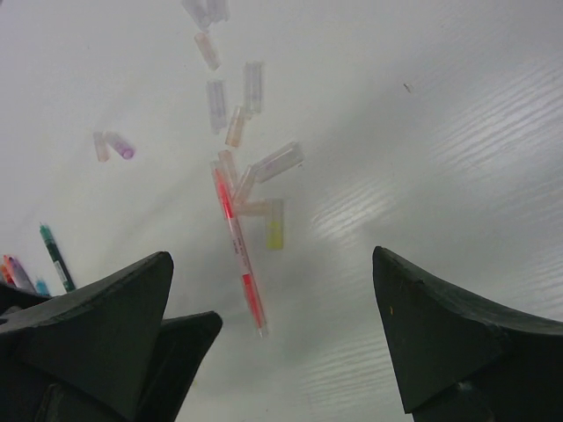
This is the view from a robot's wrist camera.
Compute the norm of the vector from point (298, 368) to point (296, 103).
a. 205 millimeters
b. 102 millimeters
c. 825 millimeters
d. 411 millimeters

a.

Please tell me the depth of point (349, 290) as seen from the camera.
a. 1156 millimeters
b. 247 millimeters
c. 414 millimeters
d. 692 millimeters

b.

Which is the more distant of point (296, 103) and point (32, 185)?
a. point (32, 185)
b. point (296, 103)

a.

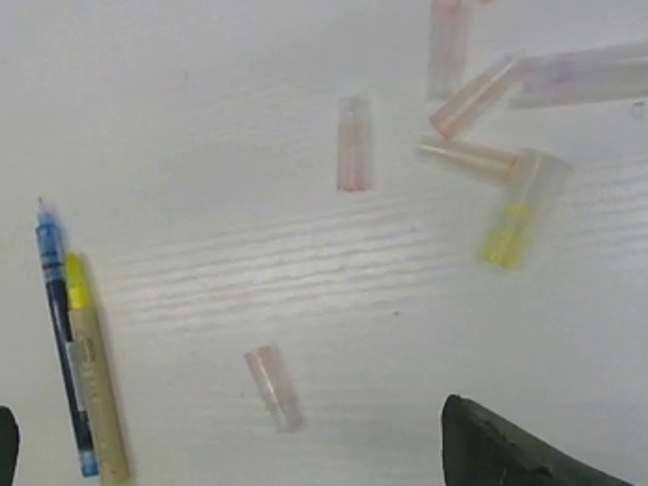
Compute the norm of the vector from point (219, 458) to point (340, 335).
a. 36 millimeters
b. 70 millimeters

b.

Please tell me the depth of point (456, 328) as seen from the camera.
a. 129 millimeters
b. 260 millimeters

b.

